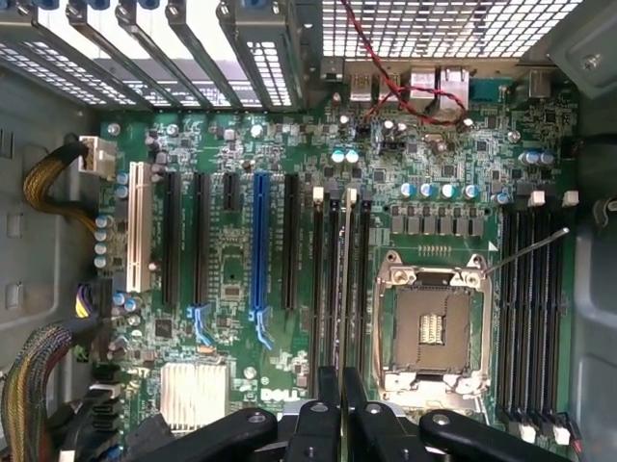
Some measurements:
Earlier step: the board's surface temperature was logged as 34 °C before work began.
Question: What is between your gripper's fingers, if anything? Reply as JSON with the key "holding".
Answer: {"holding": "a thin, flat board seen edge-on"}

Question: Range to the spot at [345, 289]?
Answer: 252 millimetres.

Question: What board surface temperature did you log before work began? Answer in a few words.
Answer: It was 34 °C.

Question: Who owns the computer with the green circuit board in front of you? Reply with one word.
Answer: Unknown

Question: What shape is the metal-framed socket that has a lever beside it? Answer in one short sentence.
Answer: The metal-framed socket is roughly square.

